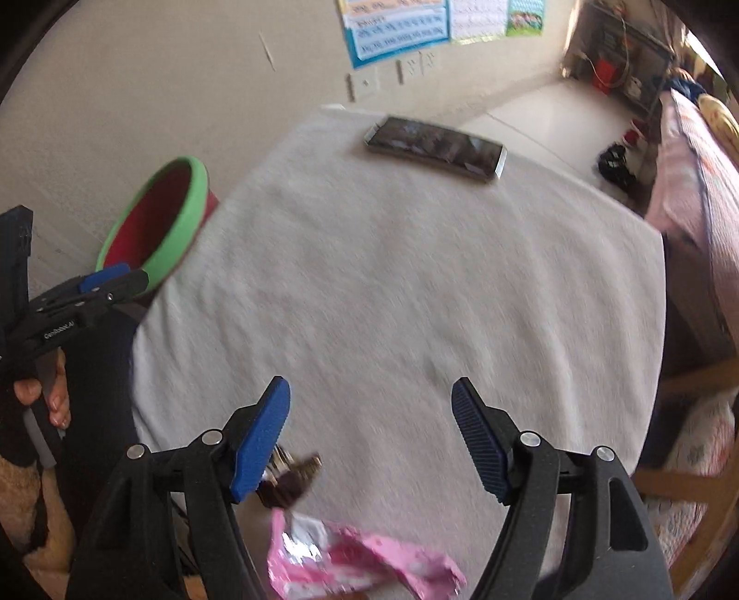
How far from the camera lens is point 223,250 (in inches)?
10.69

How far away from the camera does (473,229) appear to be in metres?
0.241

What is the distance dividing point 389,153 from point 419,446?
29.6 centimetres

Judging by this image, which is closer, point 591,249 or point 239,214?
point 591,249

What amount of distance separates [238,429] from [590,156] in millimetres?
1440

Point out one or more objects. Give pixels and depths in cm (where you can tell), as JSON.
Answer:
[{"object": "small dark wrapper", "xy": [291, 476], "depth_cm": 16.0}, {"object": "phone", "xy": [434, 148], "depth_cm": 27.2}, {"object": "pink wrapper", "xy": [351, 559]}, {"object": "white cloth", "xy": [416, 300], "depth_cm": 22.5}]

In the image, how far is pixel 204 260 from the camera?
272mm

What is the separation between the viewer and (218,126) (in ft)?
1.420

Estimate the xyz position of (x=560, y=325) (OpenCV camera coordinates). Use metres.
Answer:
(0.159, 0.012, 0.200)

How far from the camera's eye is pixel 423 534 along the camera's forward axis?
161 mm

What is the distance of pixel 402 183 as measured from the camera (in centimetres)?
26.8

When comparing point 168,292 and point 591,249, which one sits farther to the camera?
point 168,292

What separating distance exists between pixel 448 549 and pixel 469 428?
5.98 inches

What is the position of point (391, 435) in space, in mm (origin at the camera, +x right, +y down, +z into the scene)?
(15, 91, 192)

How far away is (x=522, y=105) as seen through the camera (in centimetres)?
95.9

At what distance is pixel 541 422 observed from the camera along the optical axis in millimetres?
177

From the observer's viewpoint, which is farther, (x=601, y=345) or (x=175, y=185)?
(x=175, y=185)

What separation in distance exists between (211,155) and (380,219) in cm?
48.4
